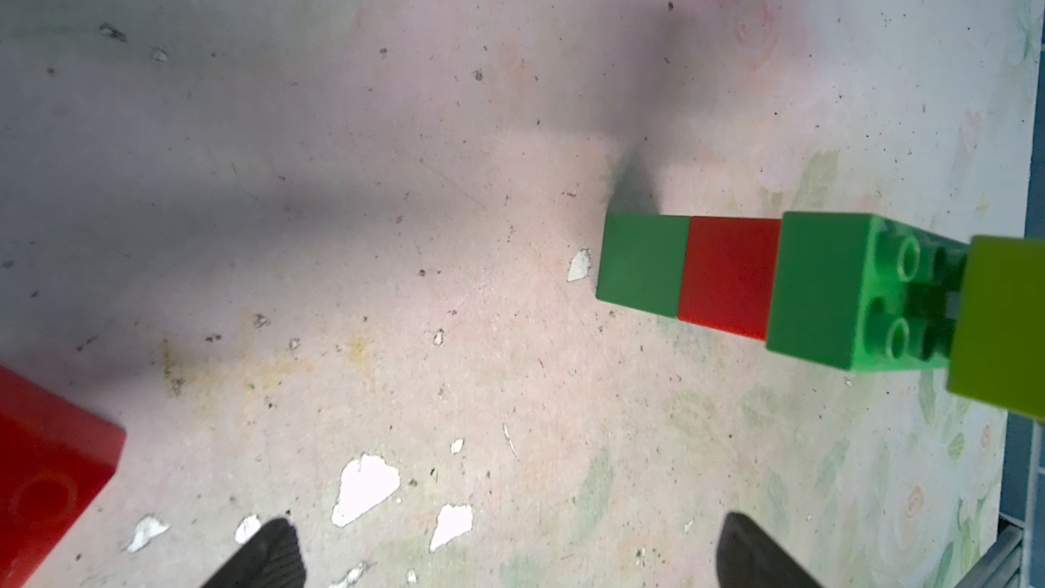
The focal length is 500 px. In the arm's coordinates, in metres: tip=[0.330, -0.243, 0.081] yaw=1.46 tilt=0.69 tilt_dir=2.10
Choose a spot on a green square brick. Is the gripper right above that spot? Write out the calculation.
Green square brick: at (644, 240)
Where the gripper would land: (385, 401)
Offset right in the picture ≈ 0.084 m
Offset up in the picture ≈ 0.042 m
Picture right, in the arm's axes = (cos(yaw), sin(yaw)) = (cos(1.46), sin(1.46)) = (0.111, 0.994)
Picture up, in the arm's axes = (-sin(yaw), cos(yaw)) = (-0.994, 0.111)
Move = offset right × picture right + offset up × picture up = 0.084 × (0.111, 0.994) + 0.042 × (-0.994, 0.111) = (-0.032, 0.088) m
New position = tip + move = (0.330, -0.243) + (-0.032, 0.088) = (0.298, -0.155) m
Length of the move = √((-0.032)² + 0.088²) = 0.094 m
Lined up (within 0.02 m)? 0.094 ≥ 0.02, so no
